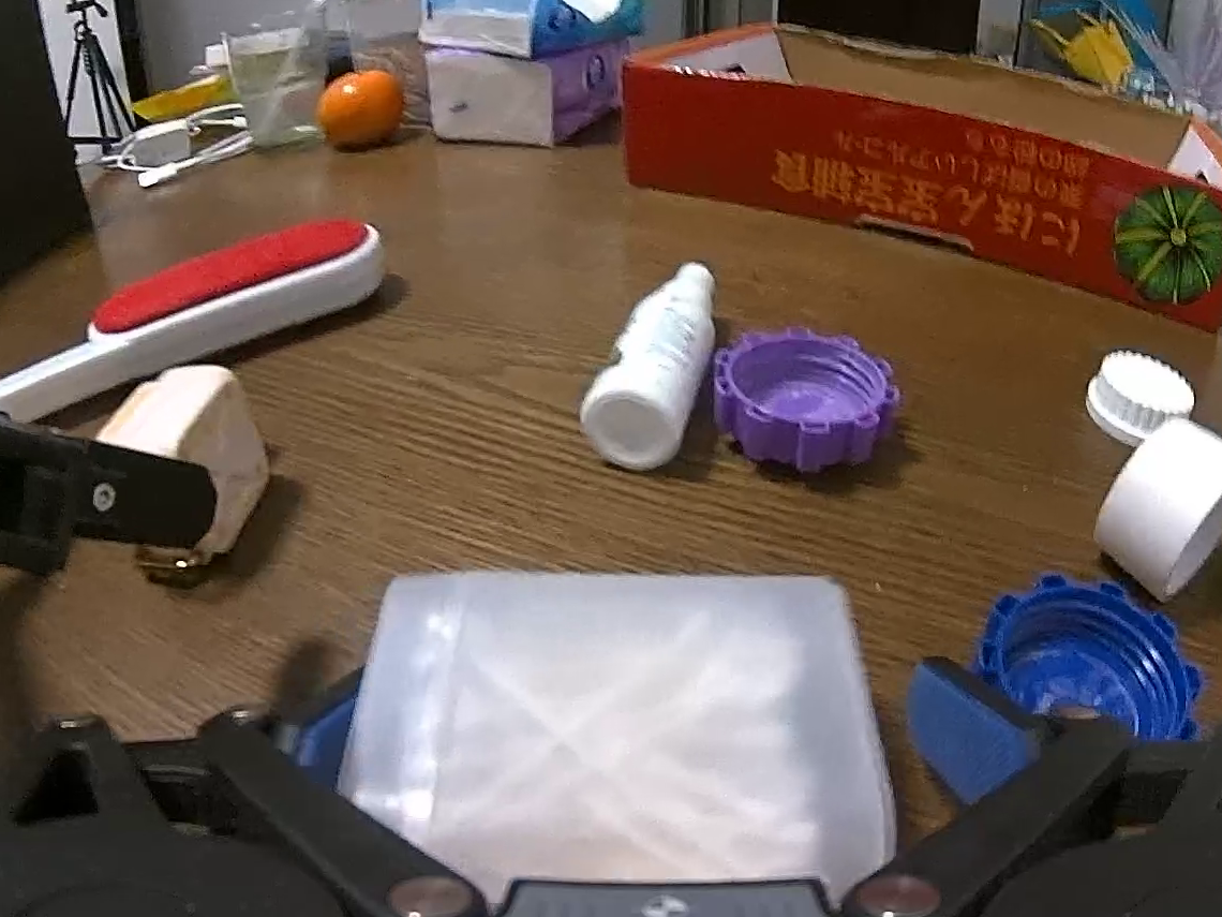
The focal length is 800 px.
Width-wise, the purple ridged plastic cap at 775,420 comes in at 53 millimetres.
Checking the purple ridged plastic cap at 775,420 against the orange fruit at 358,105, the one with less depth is the purple ridged plastic cap.
